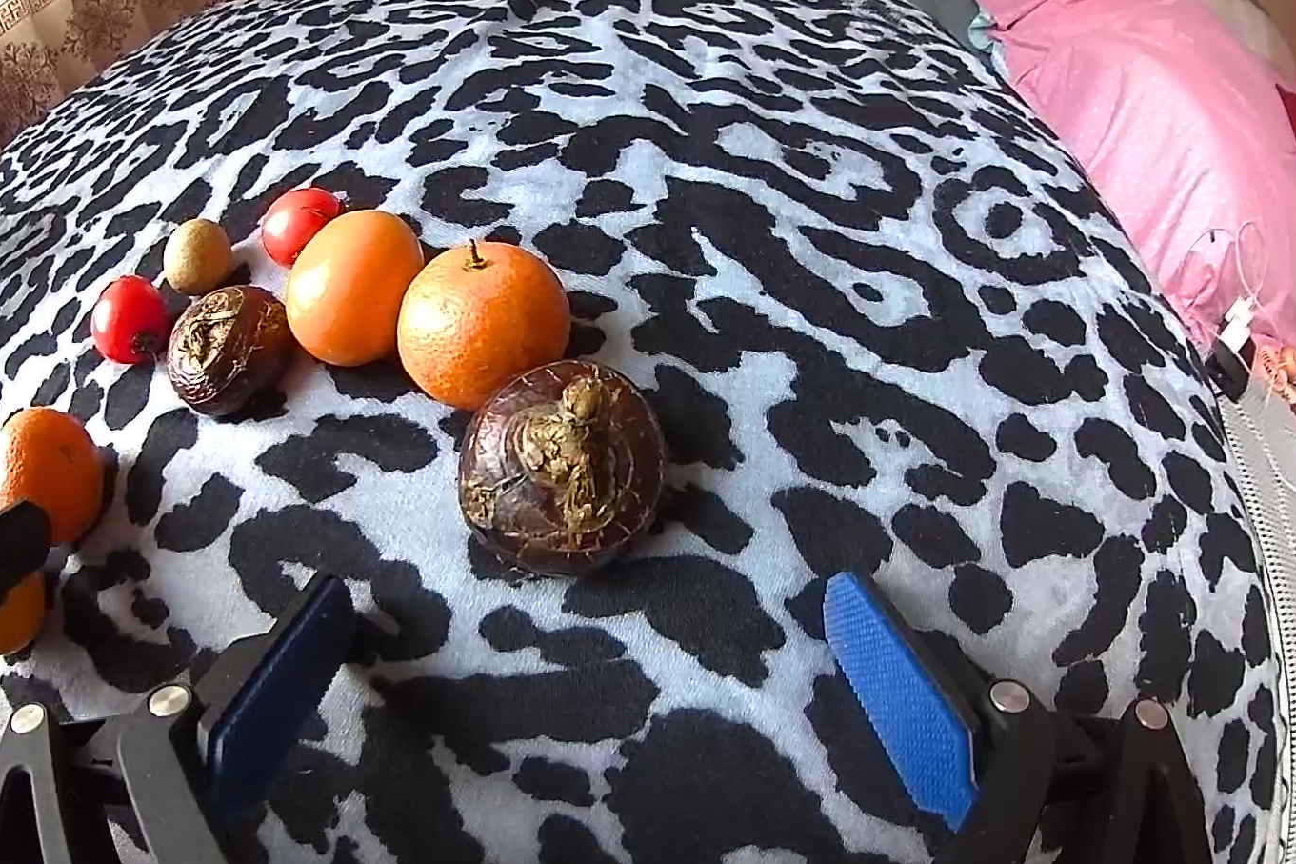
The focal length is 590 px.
Q1. Suppose a toy car drives from the orange @ (346, 288) straight to the photo's left side. Does it have to cross the middle of the photo?
A1. no

Q2. A vertical line sweeps across the photo from left to right. Which does it reach last, the orange @ (346, 288) or the dark fruit @ (563, 460)?
A2. the dark fruit

Q3. If the small tan fruit @ (198, 253) and the dark fruit @ (563, 460) got mixed up and traded places, where would the dark fruit @ (563, 460) sit relative to the small tan fruit @ (198, 253) afterward, right or left?
A3. left

Q4. Turn the image a quarter turn counterclockwise. Which of the orange @ (346, 288) or the dark fruit @ (563, 460) would then be further right?
A4. the dark fruit

Q5. To make 'the small tan fruit @ (198, 253) is ___ the camera than the dark fruit @ (563, 460)' true, which would you put in the blank, closer to or farther from?
A5. farther from

